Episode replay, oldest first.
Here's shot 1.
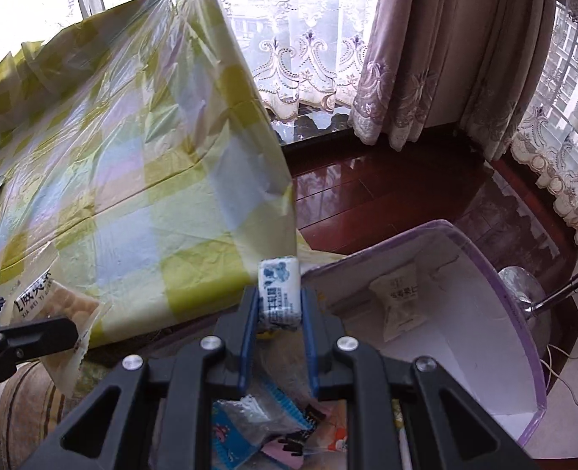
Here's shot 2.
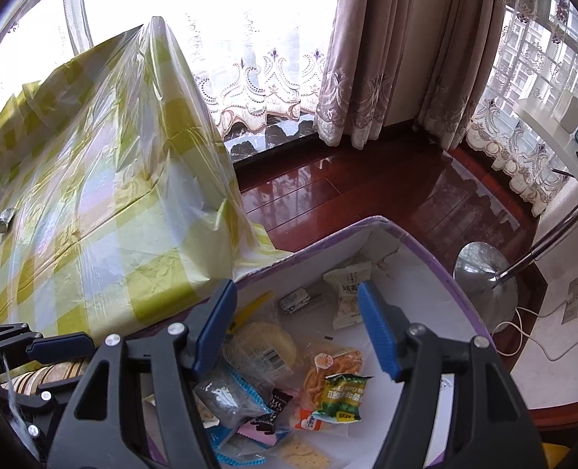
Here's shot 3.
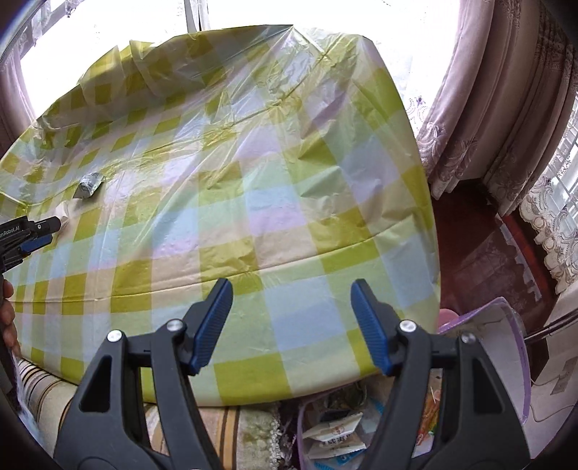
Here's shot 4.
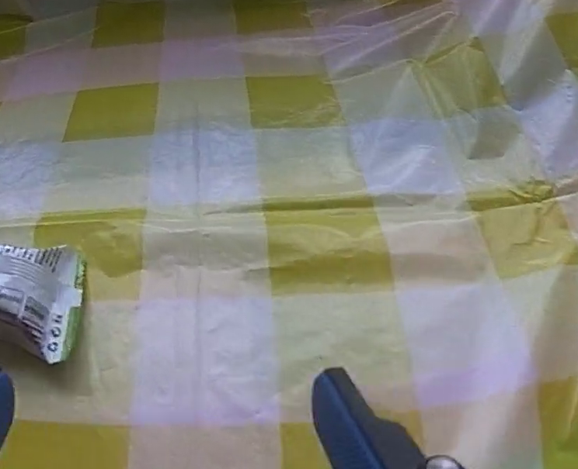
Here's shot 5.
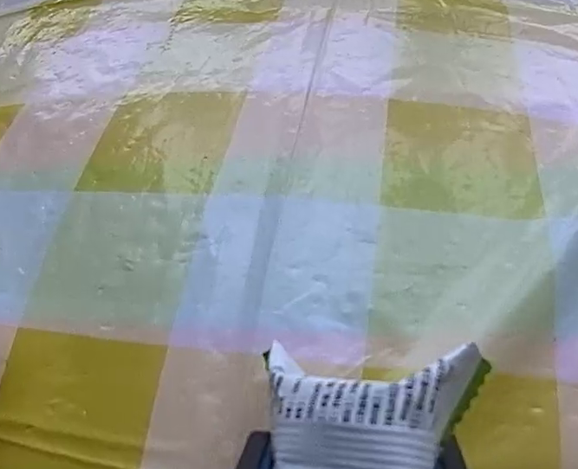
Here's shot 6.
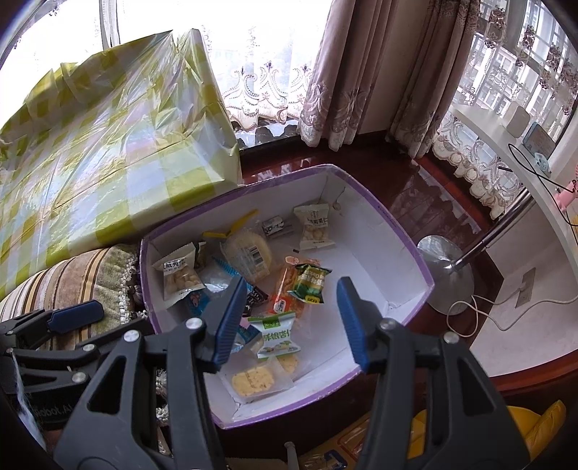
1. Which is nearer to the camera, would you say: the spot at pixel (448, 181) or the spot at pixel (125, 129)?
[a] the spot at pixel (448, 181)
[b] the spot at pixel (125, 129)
b
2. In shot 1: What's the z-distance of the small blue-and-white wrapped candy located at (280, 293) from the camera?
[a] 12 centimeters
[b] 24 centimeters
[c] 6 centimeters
a
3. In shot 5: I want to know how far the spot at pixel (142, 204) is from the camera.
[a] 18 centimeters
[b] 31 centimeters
a
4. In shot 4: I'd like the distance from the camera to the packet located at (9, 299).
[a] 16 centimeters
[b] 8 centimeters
a
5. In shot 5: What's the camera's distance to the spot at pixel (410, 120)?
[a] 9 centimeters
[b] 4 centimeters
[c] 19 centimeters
c
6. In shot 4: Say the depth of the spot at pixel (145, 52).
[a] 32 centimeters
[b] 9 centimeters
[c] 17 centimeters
a
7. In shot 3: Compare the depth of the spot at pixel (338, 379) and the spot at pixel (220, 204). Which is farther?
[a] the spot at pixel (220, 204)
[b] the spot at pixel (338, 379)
a
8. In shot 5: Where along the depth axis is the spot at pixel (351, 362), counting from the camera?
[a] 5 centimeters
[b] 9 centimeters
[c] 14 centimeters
c
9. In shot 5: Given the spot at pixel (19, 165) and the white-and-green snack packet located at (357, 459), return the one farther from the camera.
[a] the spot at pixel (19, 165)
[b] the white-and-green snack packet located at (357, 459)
a
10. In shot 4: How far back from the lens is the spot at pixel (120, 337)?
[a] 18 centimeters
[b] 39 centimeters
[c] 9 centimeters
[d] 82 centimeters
a
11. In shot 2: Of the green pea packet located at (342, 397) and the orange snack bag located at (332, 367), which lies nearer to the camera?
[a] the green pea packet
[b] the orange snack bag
a
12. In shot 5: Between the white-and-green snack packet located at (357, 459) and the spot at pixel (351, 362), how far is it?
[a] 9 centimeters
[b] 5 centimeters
b
